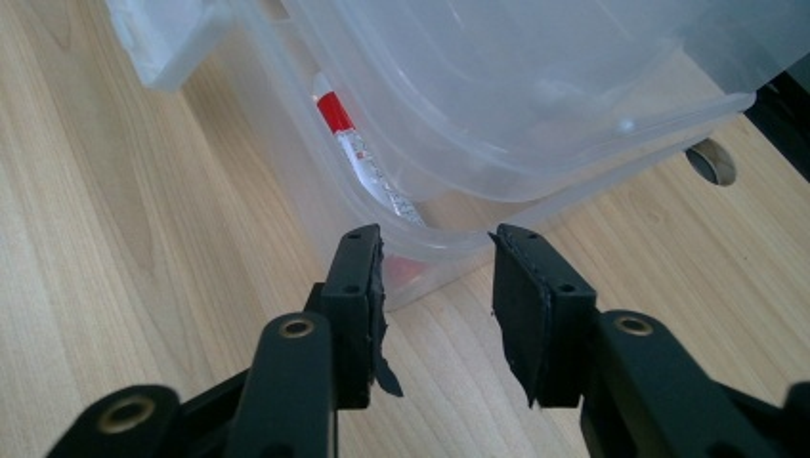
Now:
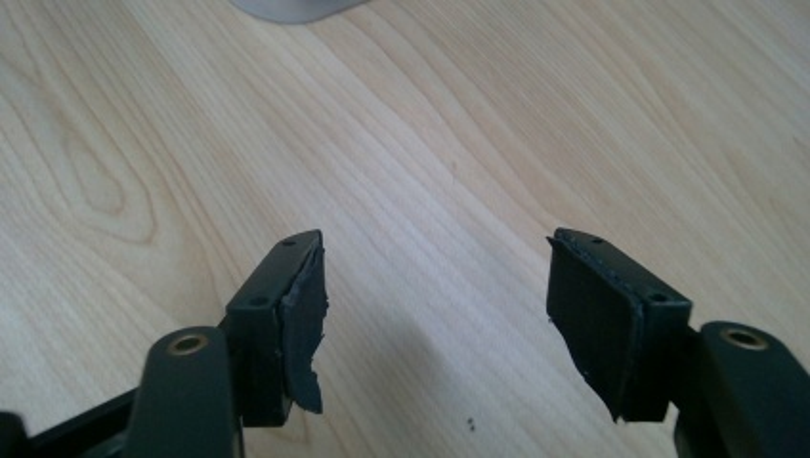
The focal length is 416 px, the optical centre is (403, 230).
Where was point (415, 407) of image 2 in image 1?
out of view
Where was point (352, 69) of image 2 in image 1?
[421, 358]
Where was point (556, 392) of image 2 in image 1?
out of view
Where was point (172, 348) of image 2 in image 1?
on the gripper
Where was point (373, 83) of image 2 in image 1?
[436, 372]
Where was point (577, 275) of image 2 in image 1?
on the gripper
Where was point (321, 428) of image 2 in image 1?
out of view
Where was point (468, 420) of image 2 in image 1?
out of view
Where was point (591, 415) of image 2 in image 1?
out of view
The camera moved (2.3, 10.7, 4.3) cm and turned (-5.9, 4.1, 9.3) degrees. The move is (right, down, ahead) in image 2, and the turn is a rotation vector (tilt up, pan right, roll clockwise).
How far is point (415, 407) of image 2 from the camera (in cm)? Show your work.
In image 1: out of view, so can't triangulate
Depth by eye ≈ 12.9 cm
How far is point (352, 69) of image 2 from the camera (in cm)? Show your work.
In image 1: (421, 358)
Lens distortion: small
Without the rotation = (421, 358) rotated by (5.9, -4.1, -9.3) degrees = (408, 310)
Parallax in y = 310 - 69 = 241 px
Pixels from centre = 310 - 230 = 80 px
Depth = (focal length × move down - pixels from centre × move ahead) / parallax = (416 × 10.7 - 80 × 4.3) / 241 = (4451.2 - 344) / 241 = 4107.2 / 241 = 17.0 cm
